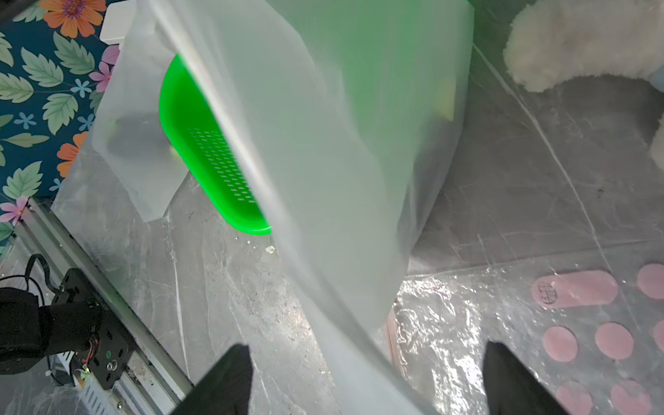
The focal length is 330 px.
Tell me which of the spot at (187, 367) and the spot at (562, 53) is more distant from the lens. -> The spot at (187, 367) is further.
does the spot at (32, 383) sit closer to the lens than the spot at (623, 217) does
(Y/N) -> N
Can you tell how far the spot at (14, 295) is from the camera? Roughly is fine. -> Depth: 469 millimeters.
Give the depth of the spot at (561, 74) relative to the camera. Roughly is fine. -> The depth is 243 millimeters.
